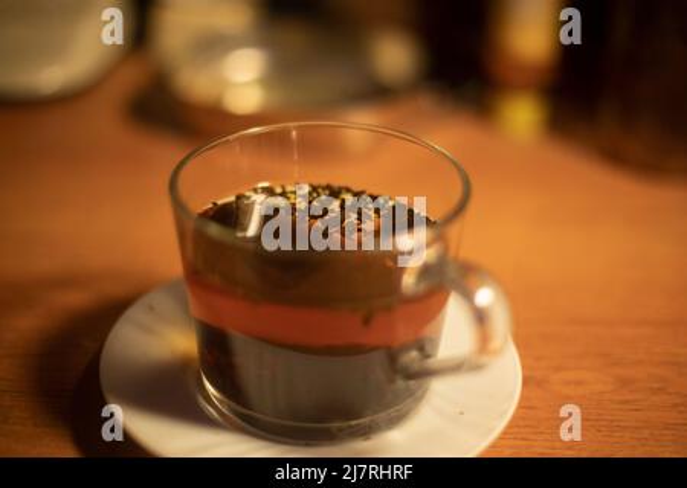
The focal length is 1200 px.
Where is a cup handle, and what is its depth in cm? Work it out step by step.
Position in the image: (483, 324)
Edges: (435, 375), (495, 279)
Apparent span = √((495 - 435)² + (375 - 279)²) = 113 px
Real span ≈ 3.4 cm
Depth = focal length · real span / apparent span = 1200 · 3.4 / 113 = 36.1 cm
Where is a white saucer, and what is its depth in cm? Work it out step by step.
Position in the image: (190, 430)
Edges: (101, 375), (510, 415)
Apparent span = √((510 - 101)² + (415 - 375)²) = 411 px
Real span ≈ 12.6 cm
Depth = focal length · real span / apparent span = 1200 · 12.6 / 411 = 36.8 cm
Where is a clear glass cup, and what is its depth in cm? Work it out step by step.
Position in the image: (325, 299)
Edges: (283, 125), (368, 433)
Apparent span = √((368 - 283)² + (433 - 125)²) = 320 px
Real span ≈ 9.5 cm
Depth = focal length · real span / apparent span = 1200 · 9.5 / 320 = 35.6 cm
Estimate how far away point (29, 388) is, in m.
0.39
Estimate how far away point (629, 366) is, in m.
0.41
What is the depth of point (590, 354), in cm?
42.1
